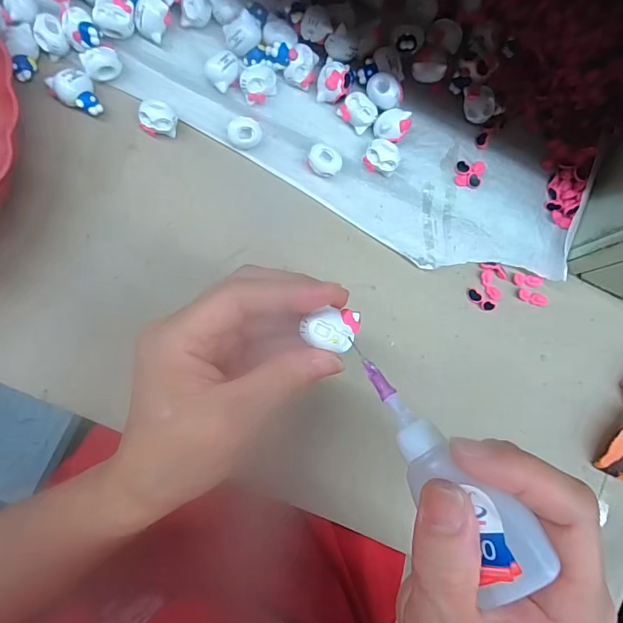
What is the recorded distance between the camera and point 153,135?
12.27 inches

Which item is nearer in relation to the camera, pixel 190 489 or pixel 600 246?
pixel 190 489

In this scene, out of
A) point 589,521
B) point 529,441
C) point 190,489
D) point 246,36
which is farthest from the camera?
point 529,441

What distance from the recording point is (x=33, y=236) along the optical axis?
0.291m

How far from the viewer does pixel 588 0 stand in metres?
0.320

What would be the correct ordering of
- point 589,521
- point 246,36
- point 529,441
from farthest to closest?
point 529,441 → point 246,36 → point 589,521

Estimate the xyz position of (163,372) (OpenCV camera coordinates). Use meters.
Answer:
(-0.060, 0.025, 0.173)

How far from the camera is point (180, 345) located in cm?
17.4

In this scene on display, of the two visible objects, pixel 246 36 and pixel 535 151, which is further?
pixel 535 151

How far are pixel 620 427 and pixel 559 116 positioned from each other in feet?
0.822

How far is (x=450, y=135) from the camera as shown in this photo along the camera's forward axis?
1.095 feet

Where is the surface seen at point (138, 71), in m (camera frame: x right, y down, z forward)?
(-0.128, -0.177, 0.316)

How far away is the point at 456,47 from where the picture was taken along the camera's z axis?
32.6 cm

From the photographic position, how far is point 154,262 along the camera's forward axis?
0.991 feet

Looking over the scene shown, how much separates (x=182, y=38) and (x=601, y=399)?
1.393 feet

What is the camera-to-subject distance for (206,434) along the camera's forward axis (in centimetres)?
17.5

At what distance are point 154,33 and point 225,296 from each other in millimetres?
236

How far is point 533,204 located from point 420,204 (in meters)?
0.089

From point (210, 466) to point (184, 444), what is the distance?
0.57 inches

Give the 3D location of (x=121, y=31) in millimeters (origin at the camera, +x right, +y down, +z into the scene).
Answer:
(-131, -193, 296)

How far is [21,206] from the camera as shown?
0.292 m

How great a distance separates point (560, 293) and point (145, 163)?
0.336m

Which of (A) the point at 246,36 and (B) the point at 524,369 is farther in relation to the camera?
(B) the point at 524,369
